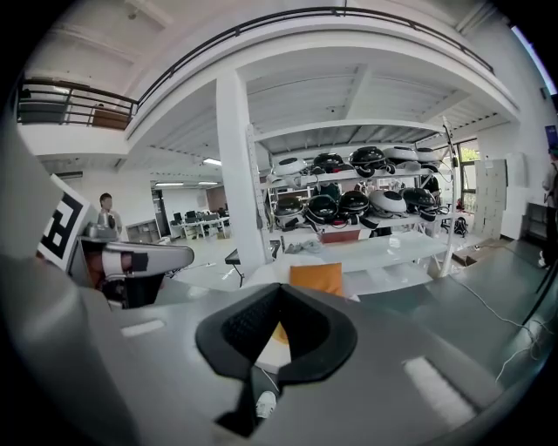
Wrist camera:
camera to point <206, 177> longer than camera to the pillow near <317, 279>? yes
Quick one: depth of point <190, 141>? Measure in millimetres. 2379mm
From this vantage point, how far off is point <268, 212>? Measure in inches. 46.0in
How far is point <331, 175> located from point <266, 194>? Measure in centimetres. 61.3cm
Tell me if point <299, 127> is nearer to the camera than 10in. no
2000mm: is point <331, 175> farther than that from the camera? no
